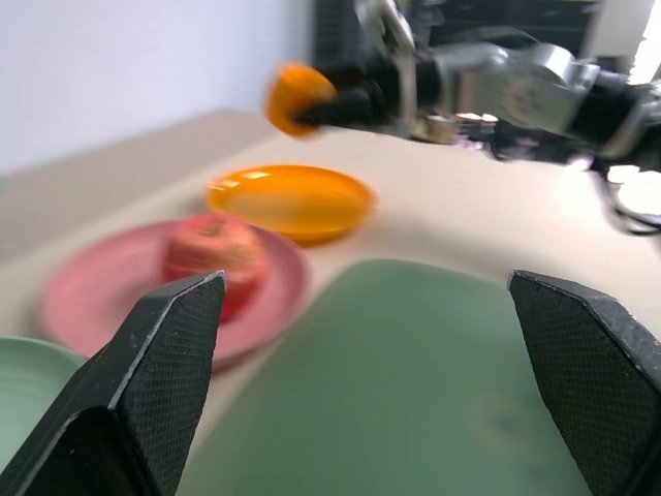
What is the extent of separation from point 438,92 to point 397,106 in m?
0.04

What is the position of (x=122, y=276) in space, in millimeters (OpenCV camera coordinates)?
(-173, 22, 336)

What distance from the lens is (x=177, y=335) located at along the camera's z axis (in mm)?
74

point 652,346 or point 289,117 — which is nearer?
point 652,346

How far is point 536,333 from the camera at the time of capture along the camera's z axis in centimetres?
8.8

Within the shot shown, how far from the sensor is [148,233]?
372mm

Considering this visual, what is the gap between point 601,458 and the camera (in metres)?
0.07

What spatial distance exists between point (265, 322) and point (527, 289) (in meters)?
0.24

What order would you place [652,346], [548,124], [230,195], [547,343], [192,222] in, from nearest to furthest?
1. [652,346]
2. [547,343]
3. [192,222]
4. [548,124]
5. [230,195]

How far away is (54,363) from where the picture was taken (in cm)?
24.2

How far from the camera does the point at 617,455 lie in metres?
0.06

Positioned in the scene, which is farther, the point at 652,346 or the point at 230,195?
the point at 230,195

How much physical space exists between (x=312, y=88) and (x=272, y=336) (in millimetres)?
225

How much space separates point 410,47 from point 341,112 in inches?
3.07

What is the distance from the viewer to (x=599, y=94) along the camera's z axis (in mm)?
321

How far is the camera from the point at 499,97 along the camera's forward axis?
1.133ft

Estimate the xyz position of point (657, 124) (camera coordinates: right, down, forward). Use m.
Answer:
(0.259, -0.099, 0.318)

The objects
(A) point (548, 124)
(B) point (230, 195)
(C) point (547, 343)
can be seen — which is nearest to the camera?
(C) point (547, 343)

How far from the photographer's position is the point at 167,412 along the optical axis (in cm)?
6.8

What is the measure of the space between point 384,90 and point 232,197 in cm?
22.6

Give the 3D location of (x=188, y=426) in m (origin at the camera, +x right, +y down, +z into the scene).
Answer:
(-0.027, 0.033, 0.076)

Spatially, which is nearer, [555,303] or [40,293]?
[555,303]

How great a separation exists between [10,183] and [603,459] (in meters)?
0.63
